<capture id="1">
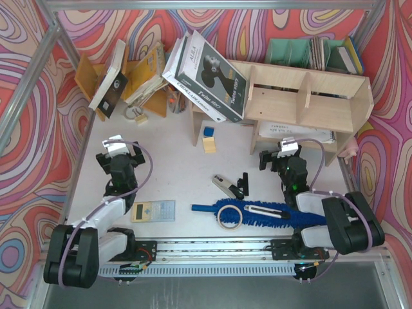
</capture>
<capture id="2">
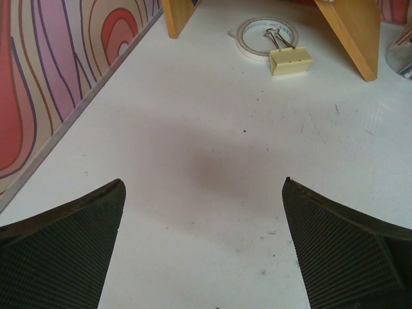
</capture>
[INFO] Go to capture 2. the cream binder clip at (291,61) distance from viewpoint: 33.4cm
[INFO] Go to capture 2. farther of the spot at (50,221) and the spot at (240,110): the spot at (240,110)
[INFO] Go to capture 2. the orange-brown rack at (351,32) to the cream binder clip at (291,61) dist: 7.4cm
